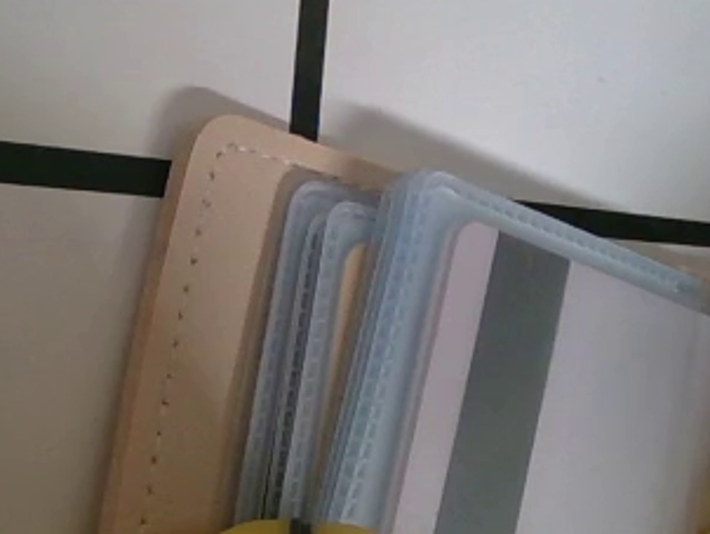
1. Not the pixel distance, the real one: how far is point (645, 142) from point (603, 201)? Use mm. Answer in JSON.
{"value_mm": 13}
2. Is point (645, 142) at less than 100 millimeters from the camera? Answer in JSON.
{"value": false}
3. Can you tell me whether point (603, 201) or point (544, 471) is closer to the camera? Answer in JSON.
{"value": "point (544, 471)"}
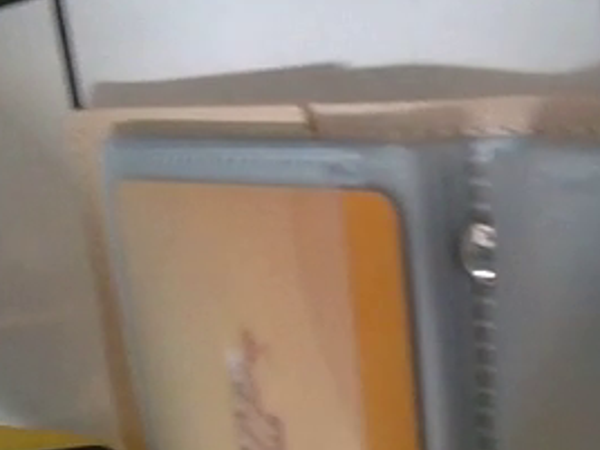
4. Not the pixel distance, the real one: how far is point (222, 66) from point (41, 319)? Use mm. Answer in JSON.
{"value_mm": 84}
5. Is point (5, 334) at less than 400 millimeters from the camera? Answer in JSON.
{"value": true}
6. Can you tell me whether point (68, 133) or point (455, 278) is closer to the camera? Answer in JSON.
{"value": "point (455, 278)"}
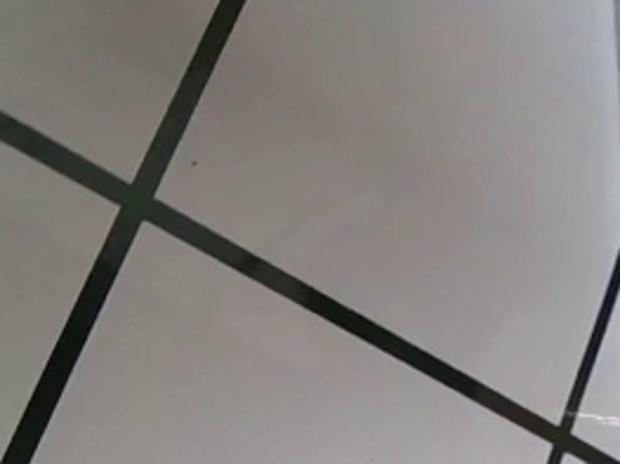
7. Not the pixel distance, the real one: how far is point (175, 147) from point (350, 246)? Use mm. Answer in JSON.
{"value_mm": 35}
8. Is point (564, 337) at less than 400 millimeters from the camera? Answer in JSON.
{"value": true}
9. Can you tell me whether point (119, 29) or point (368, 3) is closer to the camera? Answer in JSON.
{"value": "point (119, 29)"}
